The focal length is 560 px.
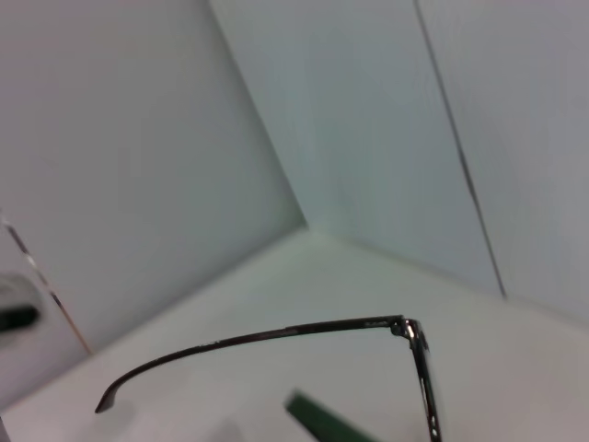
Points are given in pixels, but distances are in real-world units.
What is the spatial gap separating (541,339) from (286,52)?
40.3 centimetres

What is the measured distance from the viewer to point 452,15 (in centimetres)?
41.3

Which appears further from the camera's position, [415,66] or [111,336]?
[111,336]

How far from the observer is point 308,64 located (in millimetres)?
619

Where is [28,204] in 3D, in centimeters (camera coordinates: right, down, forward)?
(-32.5, -2.1, 67.1)

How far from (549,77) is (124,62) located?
513 mm

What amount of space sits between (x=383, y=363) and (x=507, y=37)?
1.016 ft

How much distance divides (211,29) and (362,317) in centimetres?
43.1

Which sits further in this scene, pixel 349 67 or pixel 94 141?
pixel 94 141

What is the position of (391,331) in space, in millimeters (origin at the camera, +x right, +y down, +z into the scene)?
(93, 111, 572)

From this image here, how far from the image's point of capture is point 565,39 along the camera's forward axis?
0.347 m

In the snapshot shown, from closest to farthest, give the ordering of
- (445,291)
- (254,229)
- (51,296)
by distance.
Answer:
(445,291) → (51,296) → (254,229)

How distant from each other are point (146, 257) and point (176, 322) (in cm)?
10.0

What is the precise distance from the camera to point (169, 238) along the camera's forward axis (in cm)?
78.6

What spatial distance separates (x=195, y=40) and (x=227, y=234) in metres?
0.278

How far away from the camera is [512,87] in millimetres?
401

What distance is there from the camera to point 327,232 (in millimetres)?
828

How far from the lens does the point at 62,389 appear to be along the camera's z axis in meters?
0.709

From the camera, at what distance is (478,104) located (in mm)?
441

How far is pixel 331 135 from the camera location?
67.1 cm

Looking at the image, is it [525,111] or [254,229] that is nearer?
[525,111]

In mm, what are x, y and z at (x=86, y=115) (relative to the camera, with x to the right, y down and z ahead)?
(-262, -131, 686)

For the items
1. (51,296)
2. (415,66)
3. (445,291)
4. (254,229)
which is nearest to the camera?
(415,66)
